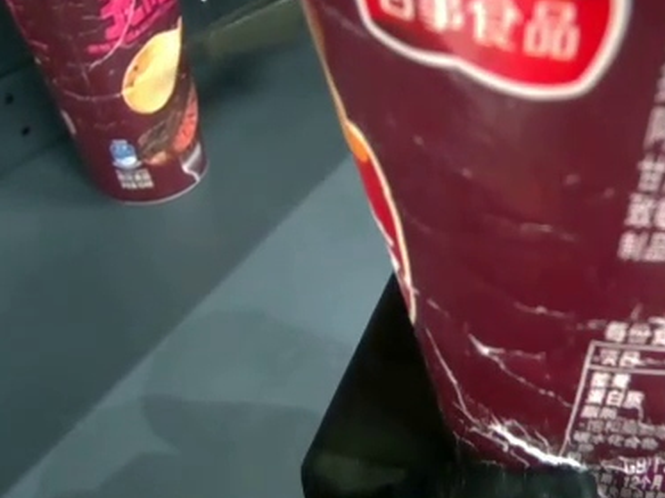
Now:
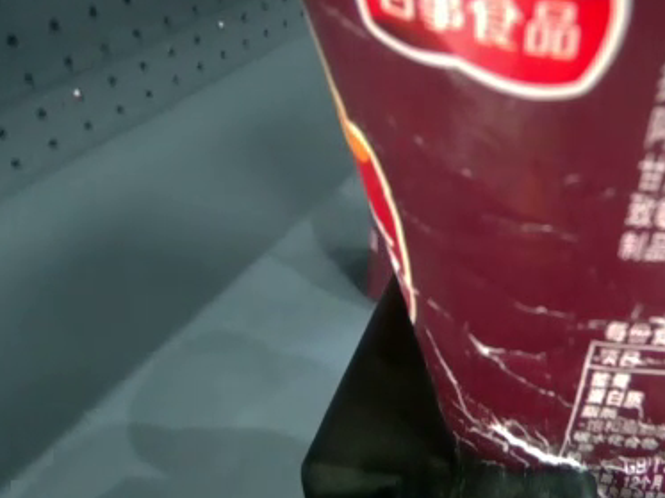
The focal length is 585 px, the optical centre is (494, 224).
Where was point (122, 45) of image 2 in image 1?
hidden
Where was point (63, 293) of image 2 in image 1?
[65, 274]
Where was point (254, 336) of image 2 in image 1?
[262, 313]
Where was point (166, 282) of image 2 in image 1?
[170, 261]
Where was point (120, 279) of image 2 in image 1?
[123, 258]
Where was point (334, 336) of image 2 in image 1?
[344, 311]
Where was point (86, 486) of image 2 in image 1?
[100, 468]
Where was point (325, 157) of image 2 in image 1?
[326, 129]
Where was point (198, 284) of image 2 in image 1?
[203, 262]
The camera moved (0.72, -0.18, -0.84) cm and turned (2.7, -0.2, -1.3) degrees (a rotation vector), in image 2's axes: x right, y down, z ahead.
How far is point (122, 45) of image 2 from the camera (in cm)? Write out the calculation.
Match in image 1: hidden, so can't triangulate
Depth by eye ≈ 37.6 cm
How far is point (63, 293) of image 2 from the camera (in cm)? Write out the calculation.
Match in image 1: (65, 274)
Lens distortion: small
Without the rotation = (65, 274) rotated by (-2.7, 0.2, 1.3) degrees = (65, 292)
Shift in x = 65 − 63 = 2 px, too small to triangulate
Depth by eye ≈ 31.0 cm
